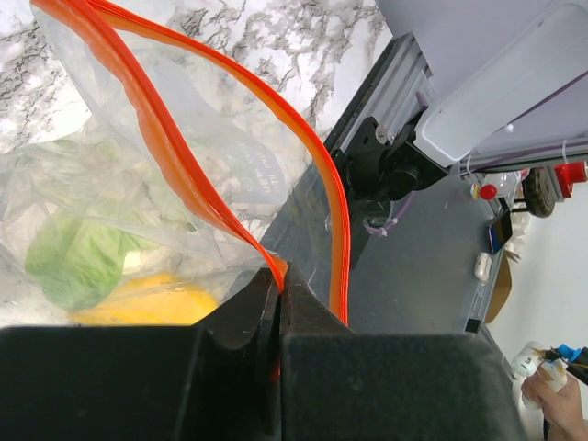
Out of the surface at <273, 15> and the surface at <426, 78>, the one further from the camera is the surface at <426, 78>.
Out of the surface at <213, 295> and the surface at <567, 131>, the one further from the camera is the surface at <567, 131>.
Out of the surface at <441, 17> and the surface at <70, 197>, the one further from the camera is the surface at <441, 17>.
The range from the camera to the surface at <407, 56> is 63 cm.
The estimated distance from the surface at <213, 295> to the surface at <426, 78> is 59 cm.
